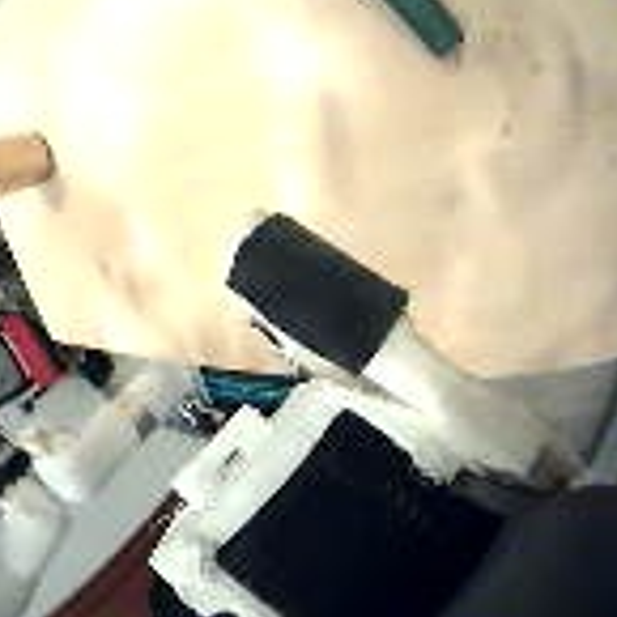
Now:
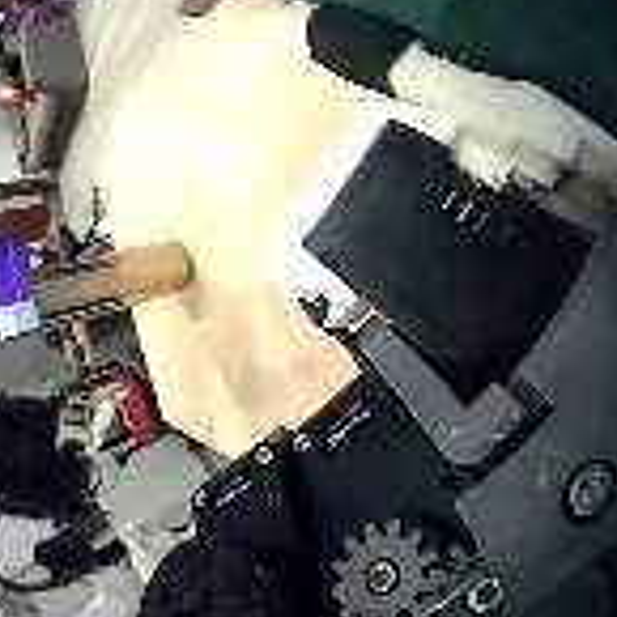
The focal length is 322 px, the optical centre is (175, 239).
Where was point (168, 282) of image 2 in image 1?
[29, 174]
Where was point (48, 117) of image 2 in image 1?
out of view
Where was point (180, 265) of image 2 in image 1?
[42, 159]
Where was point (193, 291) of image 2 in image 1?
[56, 184]
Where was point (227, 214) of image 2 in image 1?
[82, 94]
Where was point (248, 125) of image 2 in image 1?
[98, 1]
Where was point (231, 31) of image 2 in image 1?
out of view
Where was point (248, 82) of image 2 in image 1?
out of view
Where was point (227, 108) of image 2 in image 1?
out of view
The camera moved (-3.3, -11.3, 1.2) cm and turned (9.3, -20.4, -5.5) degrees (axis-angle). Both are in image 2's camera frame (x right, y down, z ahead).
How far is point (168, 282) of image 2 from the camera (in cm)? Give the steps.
Match in image 1: (29, 174)
Lens distortion: too large to triangulate
Depth ~ 57.4 cm
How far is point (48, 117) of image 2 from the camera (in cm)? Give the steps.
Match in image 1: out of view, so can't triangulate
Depth ~ 296.4 cm
